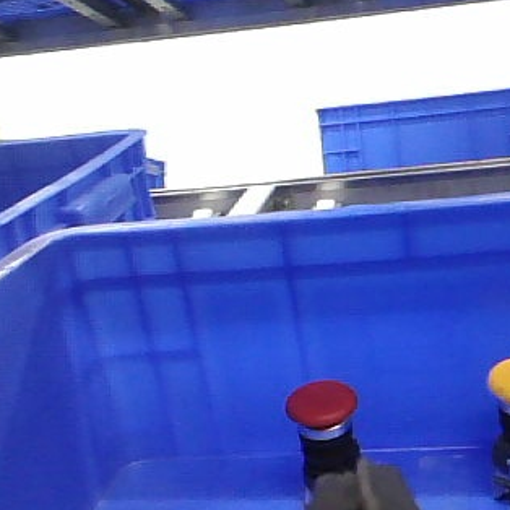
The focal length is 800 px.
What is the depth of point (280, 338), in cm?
48.0
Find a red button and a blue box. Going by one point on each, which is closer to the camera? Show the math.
Red button: at (322, 403), depth ≈ 42.3 cm
Blue box: at (496, 124), depth ≈ 146.3 cm
Depths: 42.3 < 146.3
Closer to the camera: red button
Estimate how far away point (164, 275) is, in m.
0.47
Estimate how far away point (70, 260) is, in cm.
46.9
